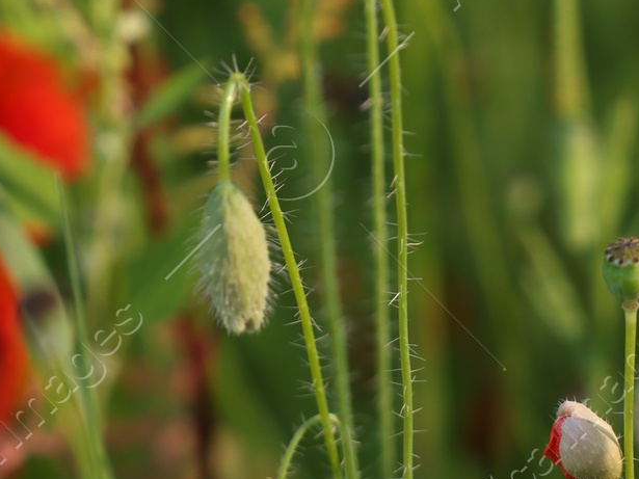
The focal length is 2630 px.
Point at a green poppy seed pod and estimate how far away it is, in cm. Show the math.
Position in the image: (233, 262)
Edges: (223, 182), (241, 334)
Apparent size = √((241 − 223)² + (334 − 182)²) = 153 px
True size ≈ 2.0 cm
Depth = focal length × true size / apparent size = 2630 × 2.0 / 153 = 34.4 cm
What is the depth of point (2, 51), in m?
0.456
